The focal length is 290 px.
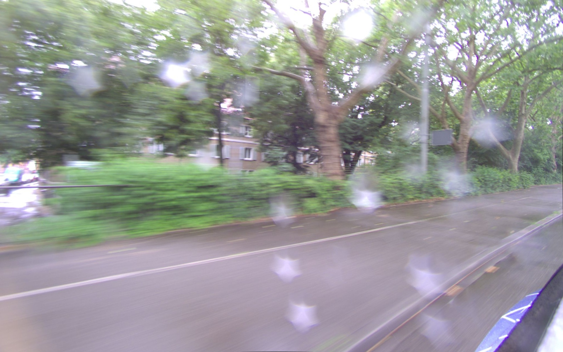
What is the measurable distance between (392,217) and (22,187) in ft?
28.4

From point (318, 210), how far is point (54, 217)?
6606 mm

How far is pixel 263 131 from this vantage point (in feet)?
84.0

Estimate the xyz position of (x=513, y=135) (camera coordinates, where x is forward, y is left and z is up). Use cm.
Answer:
(2873, -2330, 350)

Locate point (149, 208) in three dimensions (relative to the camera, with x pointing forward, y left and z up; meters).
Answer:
(6.17, 2.71, -0.73)

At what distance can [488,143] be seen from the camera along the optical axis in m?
27.2

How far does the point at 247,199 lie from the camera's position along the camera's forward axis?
7732 mm

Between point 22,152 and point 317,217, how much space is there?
14.5m

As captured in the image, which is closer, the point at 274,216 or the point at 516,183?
the point at 274,216

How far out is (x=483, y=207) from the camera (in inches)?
450

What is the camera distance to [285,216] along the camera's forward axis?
834 centimetres

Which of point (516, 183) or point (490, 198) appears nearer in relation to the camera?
point (490, 198)

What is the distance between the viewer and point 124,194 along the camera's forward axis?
233 inches

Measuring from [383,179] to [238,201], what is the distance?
6391 mm

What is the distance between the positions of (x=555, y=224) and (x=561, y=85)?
26.5 m

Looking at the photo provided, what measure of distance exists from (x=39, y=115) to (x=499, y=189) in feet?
87.3

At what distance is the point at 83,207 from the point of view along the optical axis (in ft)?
18.3

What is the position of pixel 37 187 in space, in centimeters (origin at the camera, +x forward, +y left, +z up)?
(495, 408, -24)

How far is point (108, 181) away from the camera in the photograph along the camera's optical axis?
19.6 ft

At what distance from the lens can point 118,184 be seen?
5.76m

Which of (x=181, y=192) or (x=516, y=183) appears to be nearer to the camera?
(x=181, y=192)

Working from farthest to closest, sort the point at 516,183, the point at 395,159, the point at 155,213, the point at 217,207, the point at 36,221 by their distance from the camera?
the point at 516,183 > the point at 395,159 > the point at 217,207 > the point at 155,213 > the point at 36,221

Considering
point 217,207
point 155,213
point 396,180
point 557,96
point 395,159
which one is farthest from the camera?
point 557,96
